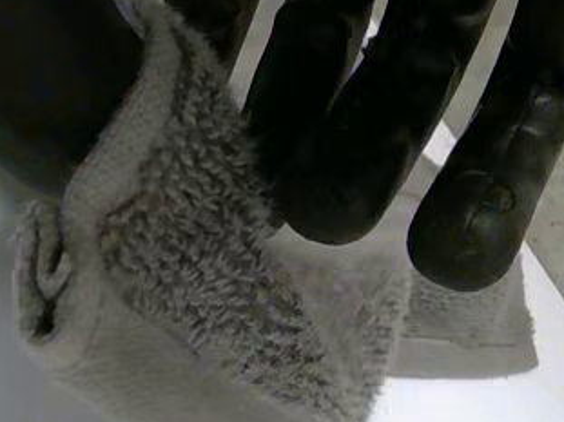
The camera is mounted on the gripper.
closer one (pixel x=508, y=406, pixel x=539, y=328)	pixel x=508, y=406
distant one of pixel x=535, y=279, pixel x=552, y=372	pixel x=535, y=279
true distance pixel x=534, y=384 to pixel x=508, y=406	2.3 inches
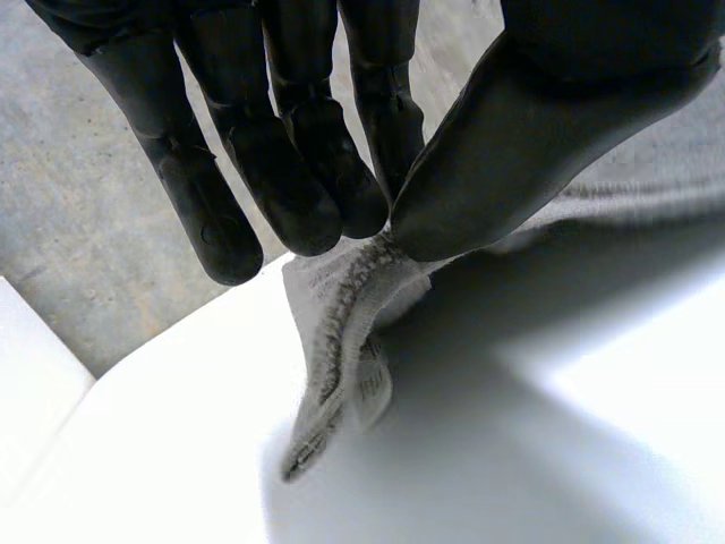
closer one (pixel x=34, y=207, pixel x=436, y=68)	pixel x=34, y=207
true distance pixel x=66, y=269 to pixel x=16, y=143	5.6 inches
